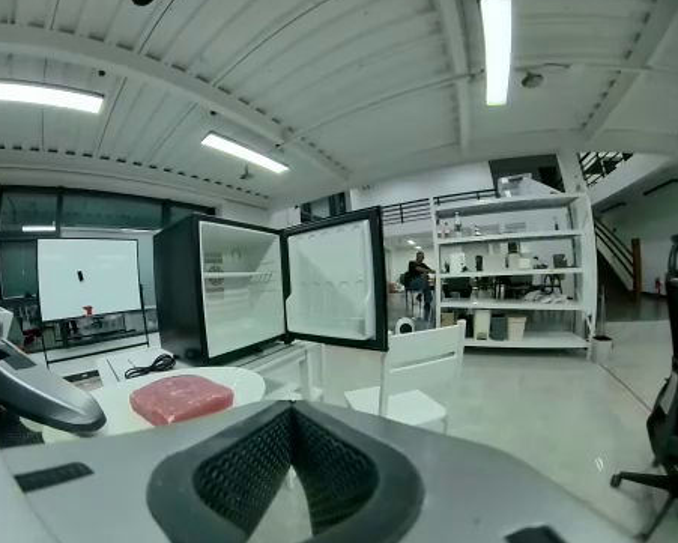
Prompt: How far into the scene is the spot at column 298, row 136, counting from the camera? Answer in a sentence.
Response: The spot at column 298, row 136 sits 103.6 inches from the camera.

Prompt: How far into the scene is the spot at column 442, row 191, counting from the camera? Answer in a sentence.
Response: The spot at column 442, row 191 sits 159.6 inches from the camera.

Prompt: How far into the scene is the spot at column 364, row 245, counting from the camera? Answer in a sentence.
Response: The spot at column 364, row 245 sits 29.4 inches from the camera.

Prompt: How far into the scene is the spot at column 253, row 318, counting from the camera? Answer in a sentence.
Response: The spot at column 253, row 318 sits 38.9 inches from the camera.

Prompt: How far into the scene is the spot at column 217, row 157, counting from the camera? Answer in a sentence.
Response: The spot at column 217, row 157 sits 113.3 inches from the camera.

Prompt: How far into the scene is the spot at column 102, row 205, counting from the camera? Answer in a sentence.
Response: The spot at column 102, row 205 sits 89.4 inches from the camera.

